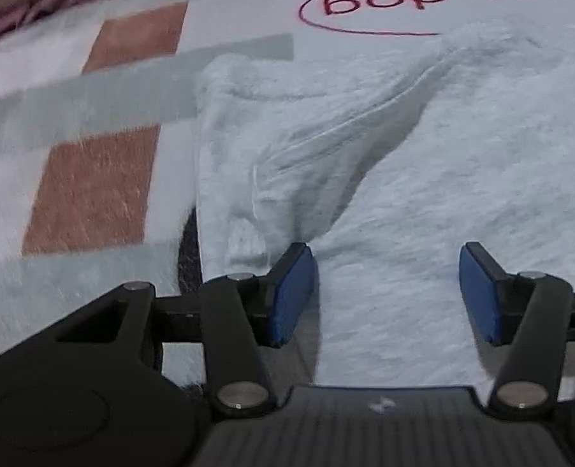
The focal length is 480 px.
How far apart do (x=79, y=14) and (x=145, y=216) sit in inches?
9.22

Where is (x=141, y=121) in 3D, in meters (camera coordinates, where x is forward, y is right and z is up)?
(0.243, -0.080, 0.056)

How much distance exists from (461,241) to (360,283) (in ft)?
0.13

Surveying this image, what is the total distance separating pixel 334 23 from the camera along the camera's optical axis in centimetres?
26.6

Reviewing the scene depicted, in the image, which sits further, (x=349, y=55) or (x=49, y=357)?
(x=349, y=55)

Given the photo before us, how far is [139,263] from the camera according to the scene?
193 mm

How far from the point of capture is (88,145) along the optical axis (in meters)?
0.24

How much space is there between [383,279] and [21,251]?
0.552 feet

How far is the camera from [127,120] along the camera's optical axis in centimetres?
24.6

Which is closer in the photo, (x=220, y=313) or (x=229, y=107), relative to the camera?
(x=220, y=313)

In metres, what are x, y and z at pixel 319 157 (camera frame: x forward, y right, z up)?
(0.175, 0.012, 0.028)

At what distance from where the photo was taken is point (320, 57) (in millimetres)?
249

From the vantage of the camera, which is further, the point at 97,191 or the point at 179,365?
the point at 97,191

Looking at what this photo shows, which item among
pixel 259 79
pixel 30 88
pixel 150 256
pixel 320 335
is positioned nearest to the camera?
pixel 320 335

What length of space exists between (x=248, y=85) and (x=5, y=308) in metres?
0.16

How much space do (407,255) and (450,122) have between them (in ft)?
0.23

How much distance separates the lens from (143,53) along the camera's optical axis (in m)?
0.28

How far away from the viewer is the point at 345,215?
0.18m

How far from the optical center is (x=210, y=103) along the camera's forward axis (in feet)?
0.70

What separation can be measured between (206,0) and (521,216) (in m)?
0.26

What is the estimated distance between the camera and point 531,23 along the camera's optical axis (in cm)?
23.7

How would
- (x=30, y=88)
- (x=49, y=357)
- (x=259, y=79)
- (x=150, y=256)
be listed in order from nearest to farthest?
(x=49, y=357), (x=150, y=256), (x=259, y=79), (x=30, y=88)

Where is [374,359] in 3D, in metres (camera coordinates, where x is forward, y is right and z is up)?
(0.149, 0.026, -0.041)
